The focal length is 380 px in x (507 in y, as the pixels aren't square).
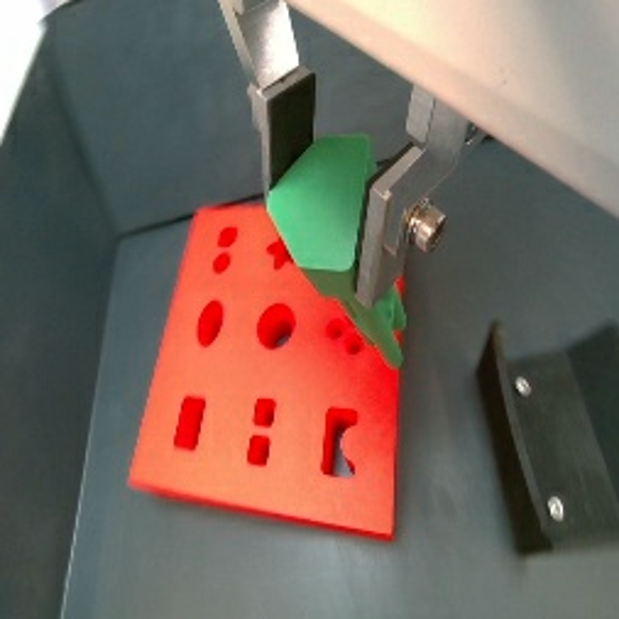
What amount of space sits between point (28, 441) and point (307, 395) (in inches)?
10.83

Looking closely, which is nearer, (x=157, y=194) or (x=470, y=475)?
(x=470, y=475)

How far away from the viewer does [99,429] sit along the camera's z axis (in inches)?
16.42

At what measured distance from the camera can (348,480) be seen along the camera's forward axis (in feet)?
0.974

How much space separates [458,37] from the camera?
6.8 cm

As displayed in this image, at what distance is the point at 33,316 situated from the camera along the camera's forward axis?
390 mm

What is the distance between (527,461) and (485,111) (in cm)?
25.5

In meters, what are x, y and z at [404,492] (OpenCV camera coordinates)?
(0.083, 0.119, 0.332)

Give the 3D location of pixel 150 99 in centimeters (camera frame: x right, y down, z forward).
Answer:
(-19.5, -19.4, 46.5)

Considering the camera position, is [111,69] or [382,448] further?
[111,69]

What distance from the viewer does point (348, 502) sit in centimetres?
29.1

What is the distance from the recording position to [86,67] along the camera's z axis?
461mm

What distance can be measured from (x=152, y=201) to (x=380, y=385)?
1.161 feet

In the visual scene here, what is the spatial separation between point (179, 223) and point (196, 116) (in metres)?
0.106

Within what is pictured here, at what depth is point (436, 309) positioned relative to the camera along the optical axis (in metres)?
0.387

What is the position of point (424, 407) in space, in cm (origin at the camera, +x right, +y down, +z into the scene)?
(10.6, 6.8, 35.4)

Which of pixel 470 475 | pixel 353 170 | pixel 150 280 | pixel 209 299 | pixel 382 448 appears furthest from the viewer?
pixel 150 280

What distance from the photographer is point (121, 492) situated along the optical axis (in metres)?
0.385

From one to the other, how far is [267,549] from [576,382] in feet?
0.946

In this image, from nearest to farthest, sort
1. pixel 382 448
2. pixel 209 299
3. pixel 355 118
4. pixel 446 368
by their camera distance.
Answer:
pixel 382 448, pixel 446 368, pixel 209 299, pixel 355 118

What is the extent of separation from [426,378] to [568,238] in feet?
0.596

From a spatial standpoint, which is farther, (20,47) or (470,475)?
(20,47)

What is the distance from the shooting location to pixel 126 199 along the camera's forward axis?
50.0 centimetres
